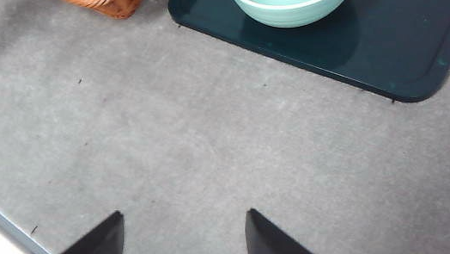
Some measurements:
Q: With depth held fixed, what translation aligns the gripper with the dark tray at (x=383, y=44)?
A) left by 0.168 metres, then down by 0.021 metres B) right by 0.168 metres, then up by 0.021 metres C) right by 0.168 metres, then down by 0.021 metres D) left by 0.168 metres, then up by 0.021 metres
A: B) right by 0.168 metres, then up by 0.021 metres
Q: Please estimate how far the dark tray at (x=383, y=44) lies ahead of the gripper tips along its pointing axis.
A) 2.048 metres B) 0.983 metres C) 0.472 metres D) 0.227 metres
A: D) 0.227 metres
